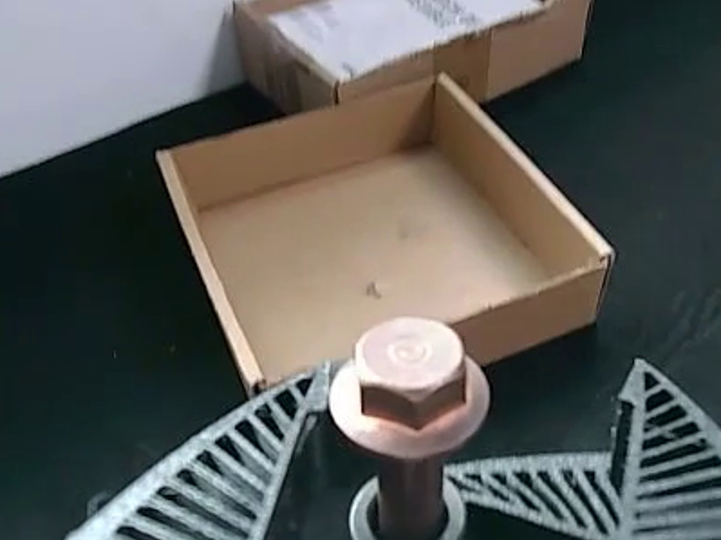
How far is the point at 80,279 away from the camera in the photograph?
15.11 inches

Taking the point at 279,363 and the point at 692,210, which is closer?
the point at 279,363

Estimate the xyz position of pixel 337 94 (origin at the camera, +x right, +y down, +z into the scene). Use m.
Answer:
(-0.012, -0.090, 0.421)

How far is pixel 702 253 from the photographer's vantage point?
0.394m

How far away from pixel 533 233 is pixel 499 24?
15.0 centimetres

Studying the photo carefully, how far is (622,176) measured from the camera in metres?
0.438

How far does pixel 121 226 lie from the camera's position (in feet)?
1.345

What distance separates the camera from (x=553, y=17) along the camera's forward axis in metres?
0.483

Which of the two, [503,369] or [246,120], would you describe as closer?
[503,369]

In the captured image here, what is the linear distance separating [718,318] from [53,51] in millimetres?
368

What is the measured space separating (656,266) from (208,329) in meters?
0.212

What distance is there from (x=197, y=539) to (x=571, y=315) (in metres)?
0.281

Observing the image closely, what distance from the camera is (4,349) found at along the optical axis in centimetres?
35.4

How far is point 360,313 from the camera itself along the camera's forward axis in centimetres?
36.2

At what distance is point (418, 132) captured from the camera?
44.5 centimetres

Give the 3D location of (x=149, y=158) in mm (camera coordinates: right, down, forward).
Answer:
(-114, -61, 450)
